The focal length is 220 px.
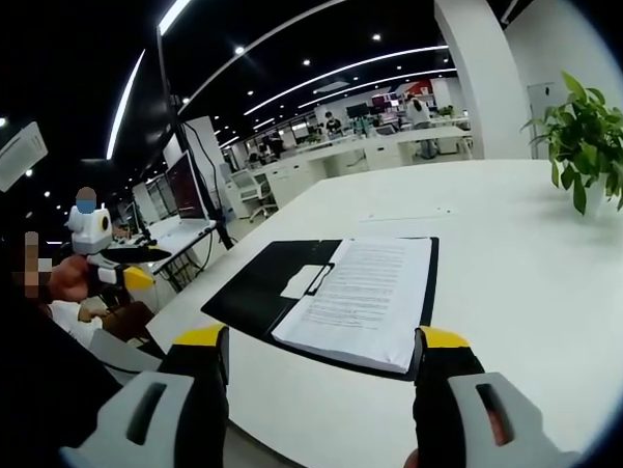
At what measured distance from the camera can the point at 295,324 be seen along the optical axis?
335 millimetres

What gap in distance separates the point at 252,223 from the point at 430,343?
139.56 inches

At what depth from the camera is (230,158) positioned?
16.977 ft

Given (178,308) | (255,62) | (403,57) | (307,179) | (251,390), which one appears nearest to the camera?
(251,390)

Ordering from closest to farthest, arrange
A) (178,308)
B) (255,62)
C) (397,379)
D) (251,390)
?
(397,379), (251,390), (178,308), (255,62)

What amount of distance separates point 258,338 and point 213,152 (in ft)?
16.17

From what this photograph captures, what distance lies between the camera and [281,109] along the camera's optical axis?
5303mm

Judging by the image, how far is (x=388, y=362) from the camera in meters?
0.22

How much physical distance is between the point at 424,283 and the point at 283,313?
253mm

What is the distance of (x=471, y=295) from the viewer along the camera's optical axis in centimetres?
26.2

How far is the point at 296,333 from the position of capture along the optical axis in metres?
0.32

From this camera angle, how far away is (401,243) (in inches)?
17.40

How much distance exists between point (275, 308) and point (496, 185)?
0.77 m

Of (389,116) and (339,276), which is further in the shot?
(389,116)

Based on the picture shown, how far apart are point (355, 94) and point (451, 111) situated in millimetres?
2751

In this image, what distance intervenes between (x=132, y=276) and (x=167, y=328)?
12.28 inches

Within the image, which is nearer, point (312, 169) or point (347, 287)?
point (347, 287)

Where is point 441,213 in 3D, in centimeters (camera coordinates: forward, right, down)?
(50.9, 34.3, -5.6)

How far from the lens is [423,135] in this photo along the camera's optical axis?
2128mm

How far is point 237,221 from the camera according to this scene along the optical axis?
3.91 meters

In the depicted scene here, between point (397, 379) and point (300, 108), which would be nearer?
point (397, 379)

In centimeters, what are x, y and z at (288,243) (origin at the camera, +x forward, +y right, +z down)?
(64.9, -6.8, 2.8)

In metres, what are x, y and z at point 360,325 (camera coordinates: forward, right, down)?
(0.289, 0.069, 0.130)
